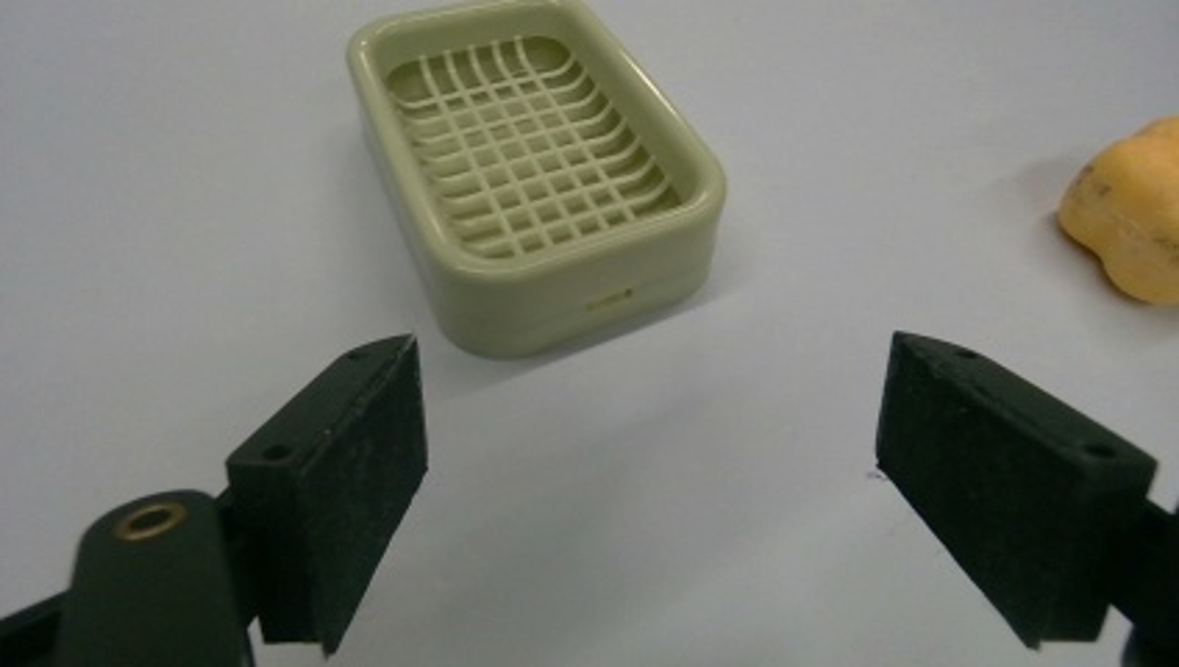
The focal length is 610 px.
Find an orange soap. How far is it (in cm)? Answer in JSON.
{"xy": [1133, 209], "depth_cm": 18.0}
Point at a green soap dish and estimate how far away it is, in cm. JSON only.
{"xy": [538, 168], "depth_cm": 18.4}
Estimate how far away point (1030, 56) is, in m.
0.267
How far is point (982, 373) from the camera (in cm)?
8.2
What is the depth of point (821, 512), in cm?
14.6
